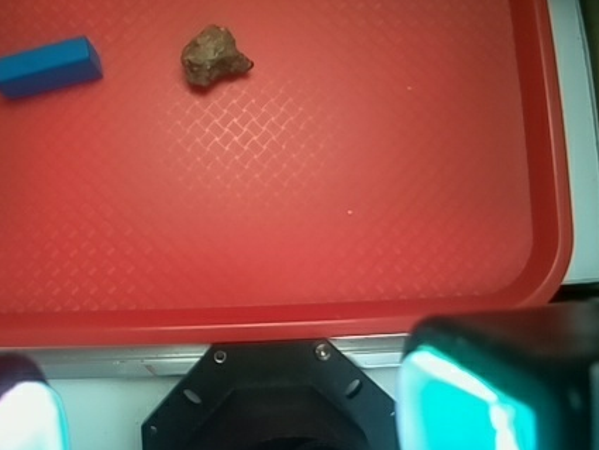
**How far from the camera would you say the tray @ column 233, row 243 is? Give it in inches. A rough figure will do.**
Estimated at 11 in.

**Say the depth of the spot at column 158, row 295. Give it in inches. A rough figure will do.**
Close to 11 in.

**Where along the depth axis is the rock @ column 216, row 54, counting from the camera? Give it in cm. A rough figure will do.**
Close to 26 cm.

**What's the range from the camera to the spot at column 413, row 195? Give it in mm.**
Its depth is about 296 mm.

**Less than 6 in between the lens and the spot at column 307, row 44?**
Nope

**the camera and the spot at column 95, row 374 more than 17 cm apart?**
Yep

